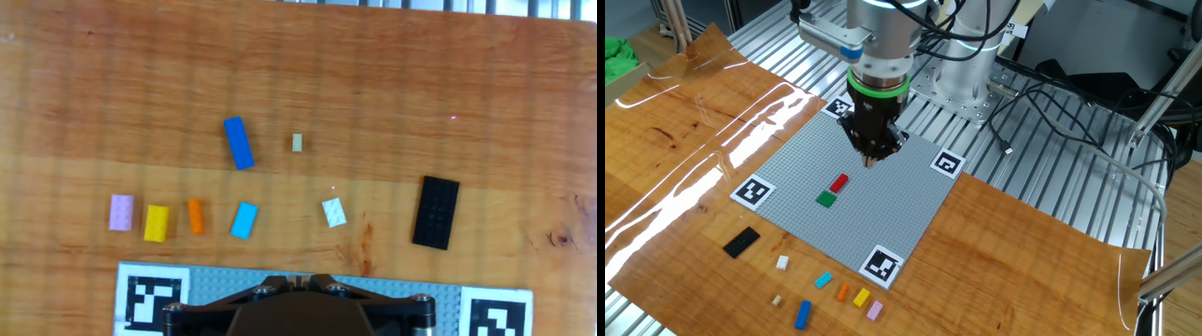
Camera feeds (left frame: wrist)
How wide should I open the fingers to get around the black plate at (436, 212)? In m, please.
About 0.033 meters.
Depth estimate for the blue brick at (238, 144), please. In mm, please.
390 millimeters or so.
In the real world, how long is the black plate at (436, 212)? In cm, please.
close to 6.4 centimeters
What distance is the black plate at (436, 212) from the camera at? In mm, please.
391 millimeters, roughly.
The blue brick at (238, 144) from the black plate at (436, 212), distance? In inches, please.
The distance is about 7.6 inches.
